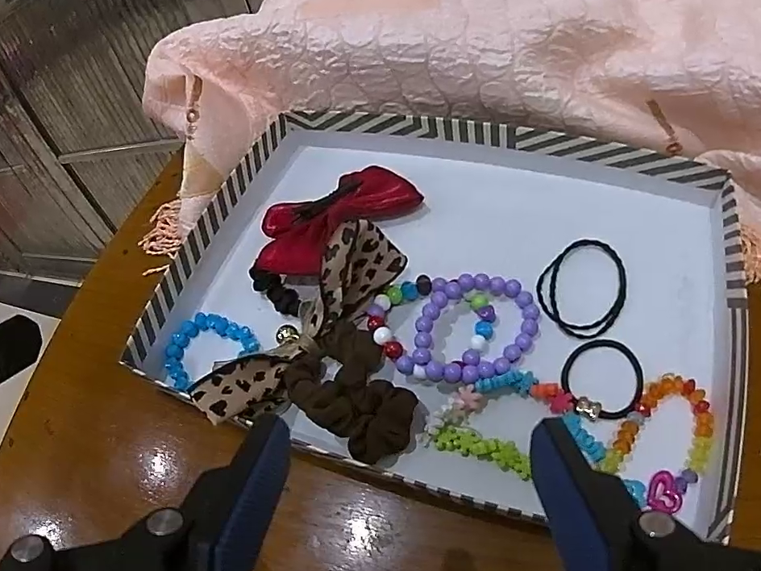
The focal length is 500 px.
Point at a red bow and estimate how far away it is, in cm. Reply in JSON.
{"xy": [371, 191], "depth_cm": 31.8}
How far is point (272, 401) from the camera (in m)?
0.254
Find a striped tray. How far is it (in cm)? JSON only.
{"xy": [509, 195], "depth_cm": 31.8}
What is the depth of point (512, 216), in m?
0.309
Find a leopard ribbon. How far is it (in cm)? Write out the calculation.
Pixel: (362, 260)
Opposite edges: (207, 415), (384, 235)
Span in the image = √((384 - 207)² + (415 - 235)²) = 252 px
Actual span ≈ 12.7 cm
Depth = focal length · actual span / span in the image = 500 · 12.7 / 252 = 25.2 cm
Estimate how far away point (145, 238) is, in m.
0.376
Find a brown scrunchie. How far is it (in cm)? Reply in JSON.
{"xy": [357, 410], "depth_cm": 23.6}
